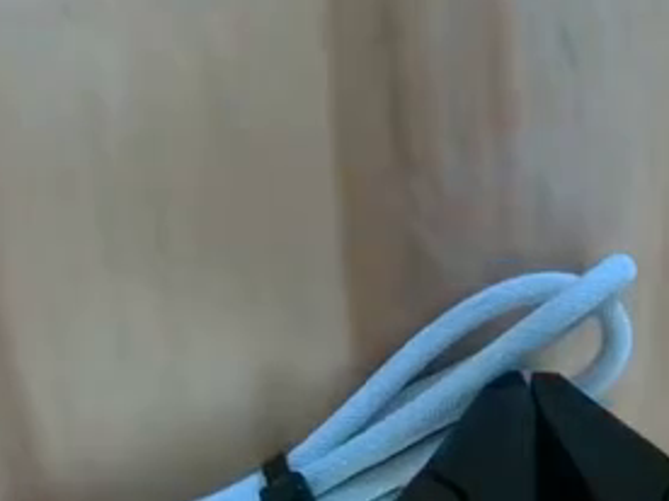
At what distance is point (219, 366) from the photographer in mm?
109

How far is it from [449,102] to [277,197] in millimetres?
25

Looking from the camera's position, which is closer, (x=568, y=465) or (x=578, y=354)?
(x=568, y=465)

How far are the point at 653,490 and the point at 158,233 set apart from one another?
6.4cm

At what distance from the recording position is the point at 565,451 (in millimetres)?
78

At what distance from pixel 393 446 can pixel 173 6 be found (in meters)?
0.063

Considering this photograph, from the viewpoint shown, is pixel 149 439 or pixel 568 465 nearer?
pixel 568 465

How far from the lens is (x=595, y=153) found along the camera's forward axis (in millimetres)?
104

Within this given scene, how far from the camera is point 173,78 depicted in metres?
0.093

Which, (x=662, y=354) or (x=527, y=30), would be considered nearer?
(x=527, y=30)

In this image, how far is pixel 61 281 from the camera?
101mm

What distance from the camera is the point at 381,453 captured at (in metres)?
0.109

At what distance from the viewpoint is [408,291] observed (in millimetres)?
108

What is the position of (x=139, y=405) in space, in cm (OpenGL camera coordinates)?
(-2.6, -2.1, -11.0)

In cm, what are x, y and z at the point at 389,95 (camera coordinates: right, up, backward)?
(0.7, 1.9, -9.7)

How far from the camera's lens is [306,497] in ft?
0.357

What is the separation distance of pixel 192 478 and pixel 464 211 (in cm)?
5.4

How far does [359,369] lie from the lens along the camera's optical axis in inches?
4.42

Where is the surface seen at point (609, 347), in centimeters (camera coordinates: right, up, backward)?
(4.1, -1.5, -11.3)

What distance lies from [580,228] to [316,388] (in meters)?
0.044

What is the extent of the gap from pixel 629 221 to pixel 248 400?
60 millimetres
